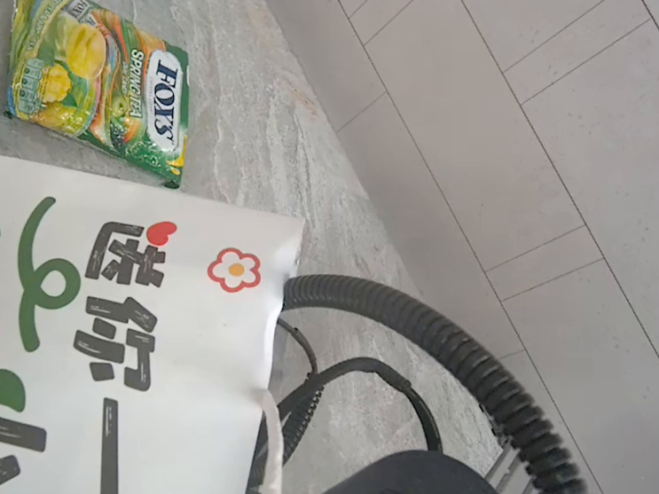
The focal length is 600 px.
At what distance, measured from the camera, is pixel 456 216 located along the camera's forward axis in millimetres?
749

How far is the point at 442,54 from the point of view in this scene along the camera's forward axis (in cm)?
70.5

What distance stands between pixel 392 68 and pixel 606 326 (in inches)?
14.42

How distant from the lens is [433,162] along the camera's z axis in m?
0.745

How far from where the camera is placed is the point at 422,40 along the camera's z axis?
2.336 feet

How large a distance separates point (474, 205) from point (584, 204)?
0.117m

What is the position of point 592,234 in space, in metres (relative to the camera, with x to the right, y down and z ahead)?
(0.274, -0.010, 0.674)

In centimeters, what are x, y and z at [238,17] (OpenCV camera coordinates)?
(-10.9, -24.2, 67.3)

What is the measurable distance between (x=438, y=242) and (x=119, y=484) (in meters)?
0.643

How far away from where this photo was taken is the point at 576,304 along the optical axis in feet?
2.302

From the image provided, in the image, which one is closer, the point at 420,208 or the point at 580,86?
the point at 580,86

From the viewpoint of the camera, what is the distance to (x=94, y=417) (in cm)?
16.4

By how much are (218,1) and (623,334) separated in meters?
0.560

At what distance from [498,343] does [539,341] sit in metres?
0.050

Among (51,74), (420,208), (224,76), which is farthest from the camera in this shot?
(420,208)

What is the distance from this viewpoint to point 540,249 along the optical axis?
70.6 cm

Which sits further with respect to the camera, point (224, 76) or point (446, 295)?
point (446, 295)

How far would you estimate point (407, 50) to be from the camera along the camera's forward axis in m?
0.724

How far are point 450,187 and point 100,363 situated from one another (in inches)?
24.22

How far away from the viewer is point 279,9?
800mm

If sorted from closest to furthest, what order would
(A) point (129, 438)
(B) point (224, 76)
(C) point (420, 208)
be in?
1. (A) point (129, 438)
2. (B) point (224, 76)
3. (C) point (420, 208)

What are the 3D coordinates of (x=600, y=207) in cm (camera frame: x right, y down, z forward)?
(27.7, -3.6, 66.2)

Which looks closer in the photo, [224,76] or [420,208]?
[224,76]
